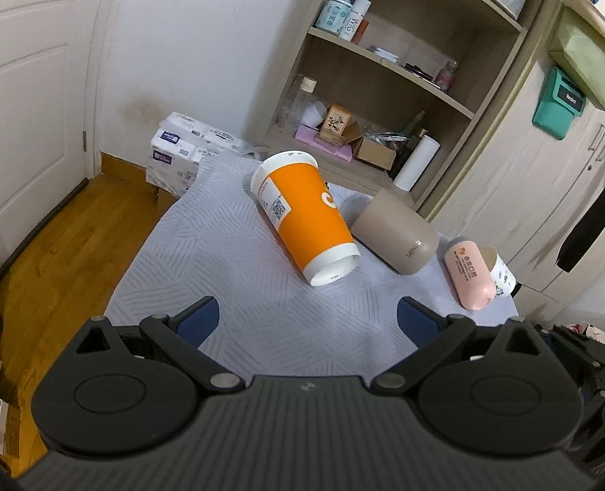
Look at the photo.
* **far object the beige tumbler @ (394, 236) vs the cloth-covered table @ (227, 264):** the beige tumbler
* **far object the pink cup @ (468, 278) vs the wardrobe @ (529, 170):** the wardrobe
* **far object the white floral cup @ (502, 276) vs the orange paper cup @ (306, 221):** the white floral cup
